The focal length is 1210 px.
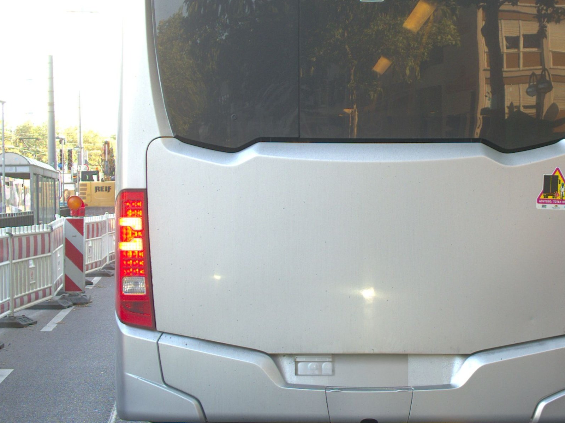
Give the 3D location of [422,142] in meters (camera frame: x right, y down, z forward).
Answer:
(0.67, -0.33, 5.78)

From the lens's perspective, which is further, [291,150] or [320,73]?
[291,150]

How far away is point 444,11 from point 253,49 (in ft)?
3.06

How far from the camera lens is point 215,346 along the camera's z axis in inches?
229

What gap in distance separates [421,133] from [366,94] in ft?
1.06

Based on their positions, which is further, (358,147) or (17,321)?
(17,321)

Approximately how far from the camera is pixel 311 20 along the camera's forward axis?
5.77 m

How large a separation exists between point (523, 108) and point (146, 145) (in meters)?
1.81

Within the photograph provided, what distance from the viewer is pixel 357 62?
572 cm

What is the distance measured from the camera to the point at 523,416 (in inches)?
229

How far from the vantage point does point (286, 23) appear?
18.8ft

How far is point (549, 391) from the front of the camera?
19.0ft

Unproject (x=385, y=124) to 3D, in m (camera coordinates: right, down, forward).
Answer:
(0.49, -0.41, 5.72)

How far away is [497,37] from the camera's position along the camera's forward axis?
575cm

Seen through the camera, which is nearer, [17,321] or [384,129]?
[384,129]

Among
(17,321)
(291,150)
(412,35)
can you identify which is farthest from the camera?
(17,321)

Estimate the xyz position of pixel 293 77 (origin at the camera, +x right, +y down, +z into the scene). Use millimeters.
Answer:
(55, -634, 5756)

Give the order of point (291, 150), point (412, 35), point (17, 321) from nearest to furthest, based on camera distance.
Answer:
1. point (412, 35)
2. point (291, 150)
3. point (17, 321)

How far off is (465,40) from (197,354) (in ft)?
6.47

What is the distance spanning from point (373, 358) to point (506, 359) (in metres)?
0.63

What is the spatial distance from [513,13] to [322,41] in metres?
0.93

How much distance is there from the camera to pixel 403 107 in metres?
5.74

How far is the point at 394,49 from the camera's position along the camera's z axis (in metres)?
5.72
